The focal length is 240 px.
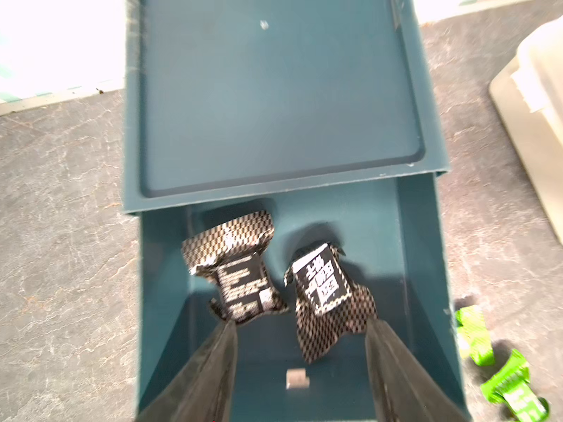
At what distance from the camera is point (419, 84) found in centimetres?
13.0

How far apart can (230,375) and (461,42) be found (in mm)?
512

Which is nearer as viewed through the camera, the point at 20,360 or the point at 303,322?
the point at 303,322

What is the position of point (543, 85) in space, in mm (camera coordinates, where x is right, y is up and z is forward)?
(315, 142, 259)

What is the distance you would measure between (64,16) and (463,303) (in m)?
0.661

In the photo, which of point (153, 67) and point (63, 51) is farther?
point (63, 51)

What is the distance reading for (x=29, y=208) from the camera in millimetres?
417

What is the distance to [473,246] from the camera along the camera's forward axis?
0.317m

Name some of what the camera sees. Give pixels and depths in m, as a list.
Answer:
- teal cabinet (278, 103): 0.141 m

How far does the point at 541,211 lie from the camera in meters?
0.310

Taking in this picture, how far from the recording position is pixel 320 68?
0.462ft

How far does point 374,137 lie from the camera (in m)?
0.131

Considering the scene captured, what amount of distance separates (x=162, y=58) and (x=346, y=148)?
0.429ft

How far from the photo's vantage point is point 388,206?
191mm

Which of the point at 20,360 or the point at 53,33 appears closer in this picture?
the point at 53,33

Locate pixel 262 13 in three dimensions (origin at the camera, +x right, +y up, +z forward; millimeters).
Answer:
(-12, 120, 150)

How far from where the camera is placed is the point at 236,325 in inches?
7.04

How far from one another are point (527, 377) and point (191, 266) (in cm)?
41.4
